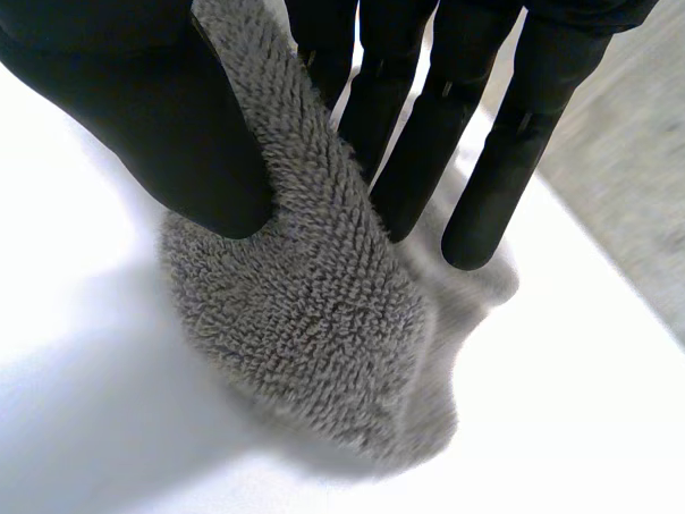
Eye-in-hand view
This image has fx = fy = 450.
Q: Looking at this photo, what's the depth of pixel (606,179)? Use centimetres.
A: 59.0 centimetres
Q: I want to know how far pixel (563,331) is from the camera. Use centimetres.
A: 34.0 centimetres
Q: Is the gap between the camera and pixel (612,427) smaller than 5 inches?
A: No
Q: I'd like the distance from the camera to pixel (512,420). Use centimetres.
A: 23.4 centimetres
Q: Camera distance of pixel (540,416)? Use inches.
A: 9.9 inches
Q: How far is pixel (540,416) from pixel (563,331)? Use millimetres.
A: 109 millimetres
